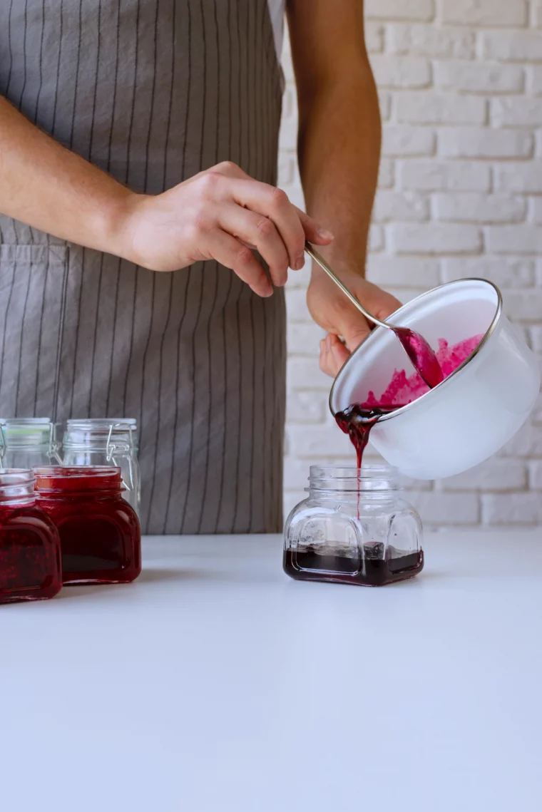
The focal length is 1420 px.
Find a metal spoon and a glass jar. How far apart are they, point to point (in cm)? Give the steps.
Metal spoon: pixel (402, 333), depth ≈ 112.3 cm
Glass jar: pixel (353, 530), depth ≈ 101.7 cm
Difference across the image ≈ 15.3 cm
Depth difference = 112.3 − 101.7 = 10.6 cm
Straight-line distance = √(difference across the image² + depth difference²) = √(15.3² + 10.6²) = 18.6 cm
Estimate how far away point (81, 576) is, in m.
1.022
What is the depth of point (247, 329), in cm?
143.2
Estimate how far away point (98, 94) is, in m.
1.374
